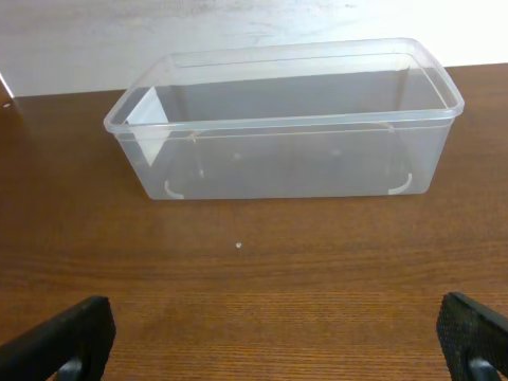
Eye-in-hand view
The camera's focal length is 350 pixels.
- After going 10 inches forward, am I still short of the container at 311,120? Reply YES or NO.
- NO
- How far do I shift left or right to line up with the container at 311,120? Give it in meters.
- right by 0.029 meters
